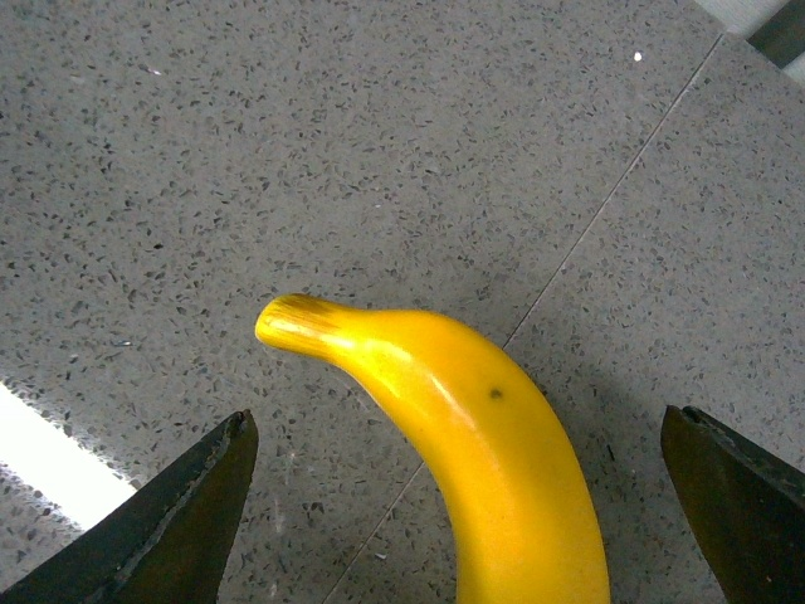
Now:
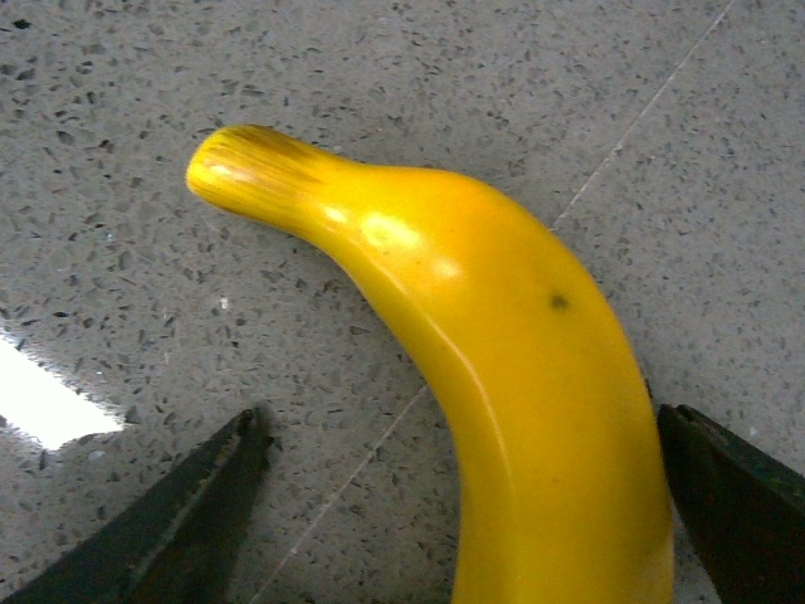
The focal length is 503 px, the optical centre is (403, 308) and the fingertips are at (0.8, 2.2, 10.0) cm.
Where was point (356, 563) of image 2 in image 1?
[381, 599]
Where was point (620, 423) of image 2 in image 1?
[549, 475]
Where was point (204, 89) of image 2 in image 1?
[264, 269]
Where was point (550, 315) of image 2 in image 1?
[490, 402]
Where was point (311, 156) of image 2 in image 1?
[331, 311]
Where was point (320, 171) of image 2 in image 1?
[337, 320]
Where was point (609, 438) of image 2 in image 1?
[541, 486]
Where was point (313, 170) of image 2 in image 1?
[333, 320]
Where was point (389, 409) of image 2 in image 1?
[399, 479]
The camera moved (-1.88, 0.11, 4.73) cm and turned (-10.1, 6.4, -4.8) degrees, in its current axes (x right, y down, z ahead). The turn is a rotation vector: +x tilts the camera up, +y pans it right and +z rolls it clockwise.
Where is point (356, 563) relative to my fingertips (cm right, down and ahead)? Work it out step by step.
In image 1: (381, 599)
Lens distortion: small
Corrected for the turn = (381, 599) rotated by (10.1, -6.4, 4.8) degrees = (309, 489)
Disparity in y = 489 - 563 = -74 px
Pixels from centre = 489 - 308 = 181 px
Depth = (focal length * move down - pixels from centre * move ahead) / disparity = (503 * 0.11 - 181 * 4.73) / (-74) = (55.33 - 856.13) / (-74) = -800.8 / (-74) = 10.8 cm
Right of the camera = (x - centre x) * depth / focal length = (356 - 403) * 10.8 / 503 = -1.0 cm
Down from the camera = (y - centre y) * depth / focal length = (563 - 308) * 10.8 / 503 = 5.5 cm
From the fingertips = (right, down, depth) - fingertips = (-1.0, 5.5, 10.8) - (0.8, 2.2, 10.0) = (-1.8, 3.3, 0.8) cm
Would closing now pinch that exact spot? no
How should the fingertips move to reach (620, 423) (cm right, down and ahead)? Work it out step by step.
In image 1: (549, 475)
Lens distortion: small
Corrected for the turn = (549, 475) rotated by (10.1, -6.4, 4.8) degrees = (475, 387)
Disparity in x = 475 - 620 = -145 px
Pixels from centre = 475 - 403 = 72 px
Depth = (focal length * move right - pixels from centre * move ahead) / disparity = (503 * (-1.88) - 72 * 4.73) / (-145) = (-945.64 - 340.56) / (-145) = -1286.2 / (-145) = 8.9 cm
Right of the camera = (x - centre x) * depth / focal length = (620 - 403) * 8.9 / 503 = 3.8 cm
Down from the camera = (y - centre y) * depth / focal length = (423 - 308) * 8.9 / 503 = 2.0 cm
From the fingertips = (right, down, depth) - fingertips = (3.8, 2.0, 8.9) - (0.8, 2.2, 10.0) = (3.0, -0.2, -1.1) cm
Would closing now pinch that exact spot? maybe
